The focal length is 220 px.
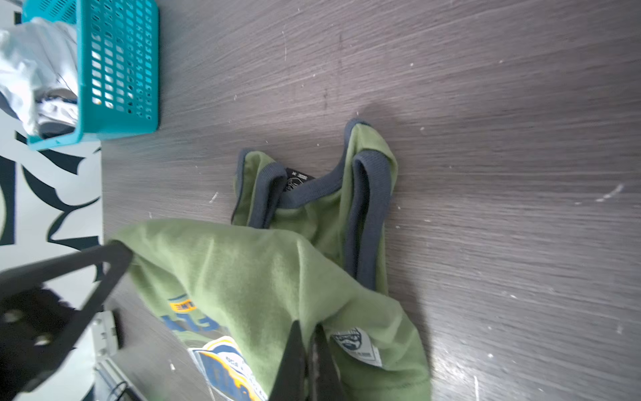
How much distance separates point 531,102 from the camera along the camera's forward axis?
5.32 inches

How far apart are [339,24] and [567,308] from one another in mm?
251

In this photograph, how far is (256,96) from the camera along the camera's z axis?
0.264 m

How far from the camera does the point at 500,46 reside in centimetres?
14.2

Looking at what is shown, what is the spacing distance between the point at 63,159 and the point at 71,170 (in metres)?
0.027

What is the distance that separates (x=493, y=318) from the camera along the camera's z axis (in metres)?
0.148

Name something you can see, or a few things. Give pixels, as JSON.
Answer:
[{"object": "small sewn label", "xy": [358, 347]}]

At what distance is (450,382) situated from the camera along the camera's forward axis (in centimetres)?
16.3

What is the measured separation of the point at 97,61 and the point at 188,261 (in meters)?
0.339

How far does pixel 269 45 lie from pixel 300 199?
0.173 metres

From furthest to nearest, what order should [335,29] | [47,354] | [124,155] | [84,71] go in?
[124,155] → [84,71] → [335,29] → [47,354]

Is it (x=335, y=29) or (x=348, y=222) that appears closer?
(x=348, y=222)

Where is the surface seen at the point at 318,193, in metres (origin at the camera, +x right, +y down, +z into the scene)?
(0.005, -0.006, 0.194)

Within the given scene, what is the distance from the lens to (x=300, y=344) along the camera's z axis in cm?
7.8

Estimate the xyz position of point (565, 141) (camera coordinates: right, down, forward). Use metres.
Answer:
(0.144, -0.032, 0.128)

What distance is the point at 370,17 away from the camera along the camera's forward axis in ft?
0.616

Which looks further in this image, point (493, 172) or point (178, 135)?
point (178, 135)

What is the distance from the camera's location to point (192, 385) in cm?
35.0
